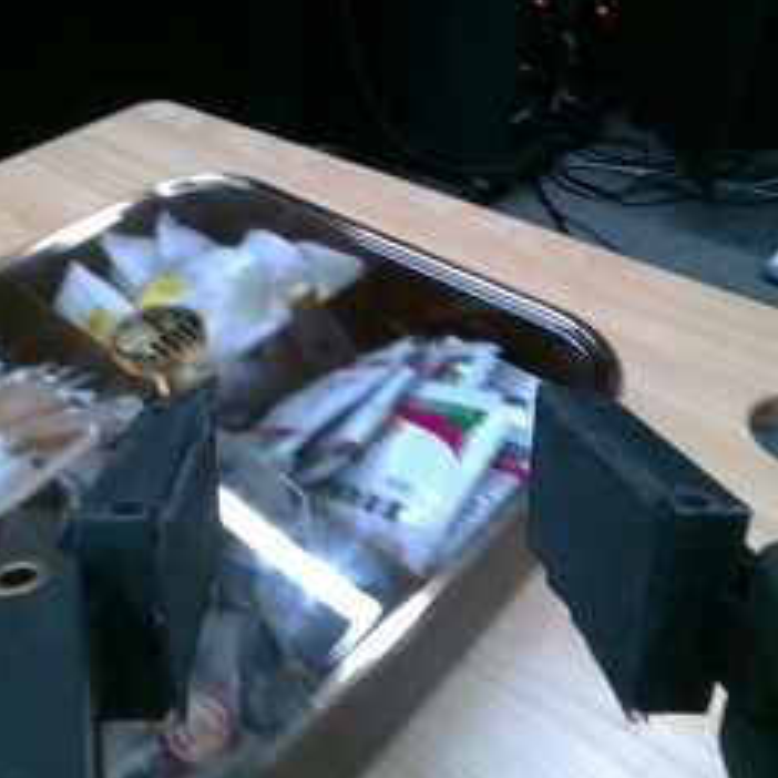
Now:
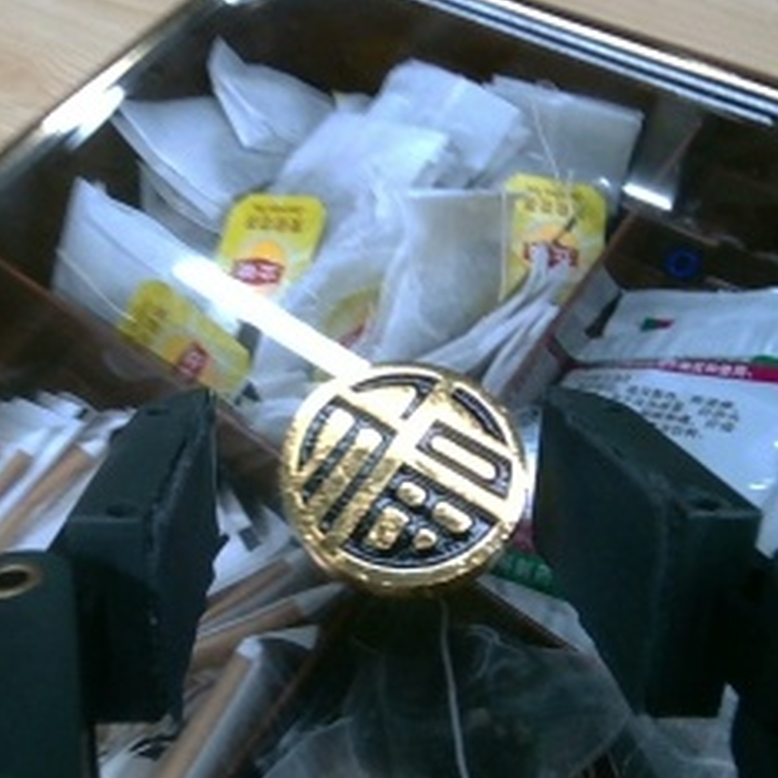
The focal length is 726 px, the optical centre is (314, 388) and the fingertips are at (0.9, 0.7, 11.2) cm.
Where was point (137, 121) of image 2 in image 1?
[113, 243]
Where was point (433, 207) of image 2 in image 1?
[239, 284]
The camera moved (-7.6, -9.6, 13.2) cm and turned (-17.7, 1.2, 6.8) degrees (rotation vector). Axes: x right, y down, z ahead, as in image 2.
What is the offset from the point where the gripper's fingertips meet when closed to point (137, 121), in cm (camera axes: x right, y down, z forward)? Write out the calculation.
In image 1: (113, 243)
Lens distortion: small
Corrected for the turn = (113, 243) rotated by (17.7, -1.2, -6.8) degrees = (40, 15)
Parallax in y = 15 - 121 = -106 px
Pixels from centre = 15 - 388 = -373 px
Depth = (focal length × move down - pixels from centre × move ahead) / parallax = (726 × (-9.6) - (-373) × 13.2) / (-106) = (-6969.6 - (-4923.6)) / (-106) = -2046 / (-106) = 19.3 cm
Right of the camera = (x - centre x) × depth / focal length = (137 - 314) × 19.3 / 726 = -4.7 cm
Down from the camera = (y - centre y) × depth / focal length = (121 - 388) × 19.3 / 726 = -7.1 cm
From the fingertips = (right, down, depth) - fingertips = (-4.7, -7.1, 19.3) - (0.9, 0.7, 11.2) = (-5.6, -7.8, 8.1) cm
Between the fingers? no
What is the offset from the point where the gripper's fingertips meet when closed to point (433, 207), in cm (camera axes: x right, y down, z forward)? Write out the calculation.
In image 1: (239, 284)
Lens distortion: small
Corrected for the turn = (239, 284) rotated by (17.7, -1.2, -6.8) degrees = (188, 48)
Parallax in x = 188 - 433 = -245 px
Pixels from centre = 188 - 314 = -126 px
Depth = (focal length × move right - pixels from centre × move ahead) / parallax = (726 × (-7.6) - (-126) × 13.2) / (-245) = (-5517.6 - (-1663.2)) / (-245) = -3854.4 / (-245) = 15.7 cm
Right of the camera = (x - centre x) × depth / focal length = (433 - 314) × 15.7 / 726 = 2.6 cm
Down from the camera = (y - centre y) × depth / focal length = (207 - 388) × 15.7 / 726 = -3.9 cm
From the fingertips = (right, down, depth) - fingertips = (2.6, -3.9, 15.7) - (0.9, 0.7, 11.2) = (1.7, -4.6, 4.5) cm
Between the fingers? no
